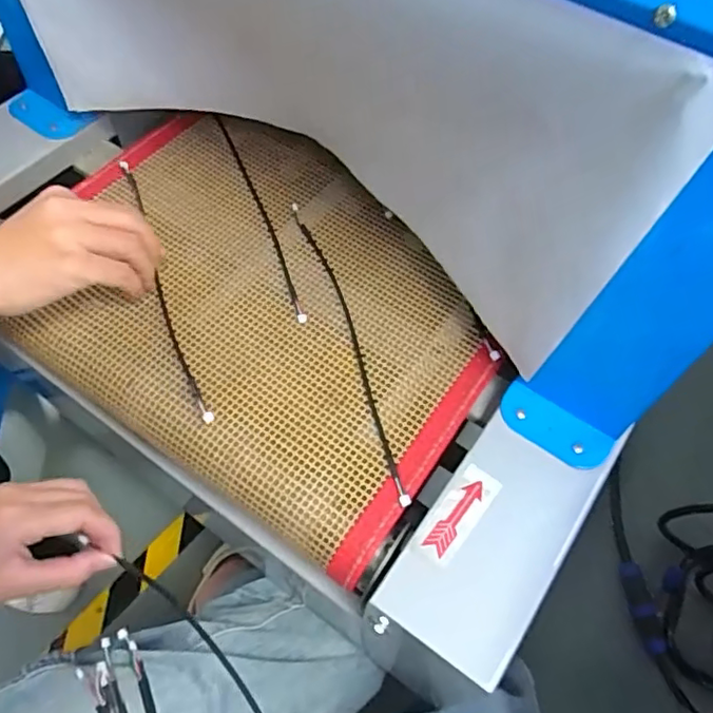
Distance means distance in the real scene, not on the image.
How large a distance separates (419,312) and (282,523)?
0.198 metres

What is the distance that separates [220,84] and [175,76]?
0.042 metres

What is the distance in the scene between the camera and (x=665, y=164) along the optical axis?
27.6cm

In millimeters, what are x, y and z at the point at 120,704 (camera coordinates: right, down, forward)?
(-161, 237, 426)

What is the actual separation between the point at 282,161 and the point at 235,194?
0.062 metres

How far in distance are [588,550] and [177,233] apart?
780mm

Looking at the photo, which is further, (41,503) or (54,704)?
(54,704)

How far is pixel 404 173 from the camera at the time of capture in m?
0.445

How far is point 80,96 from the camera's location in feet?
1.822

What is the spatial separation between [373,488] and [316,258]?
0.205 metres

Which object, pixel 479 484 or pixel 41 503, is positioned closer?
pixel 41 503

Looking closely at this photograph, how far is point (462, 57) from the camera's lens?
32.1 cm

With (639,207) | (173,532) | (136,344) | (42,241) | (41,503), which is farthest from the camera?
(173,532)

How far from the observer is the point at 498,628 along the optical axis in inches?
14.50

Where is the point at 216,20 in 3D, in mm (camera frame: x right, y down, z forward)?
(-96, -231, 429)

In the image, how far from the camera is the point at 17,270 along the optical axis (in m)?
0.399

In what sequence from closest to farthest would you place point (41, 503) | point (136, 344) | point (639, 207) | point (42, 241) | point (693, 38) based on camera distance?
point (693, 38) < point (639, 207) < point (41, 503) < point (42, 241) < point (136, 344)

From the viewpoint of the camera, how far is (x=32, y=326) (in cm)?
47.8

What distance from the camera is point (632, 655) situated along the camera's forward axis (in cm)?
92.1

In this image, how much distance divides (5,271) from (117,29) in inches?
8.86

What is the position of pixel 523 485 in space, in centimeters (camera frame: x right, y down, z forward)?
(11.1, 8.6, 41.4)

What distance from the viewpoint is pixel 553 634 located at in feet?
2.721

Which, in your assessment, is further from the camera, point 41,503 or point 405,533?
point 405,533
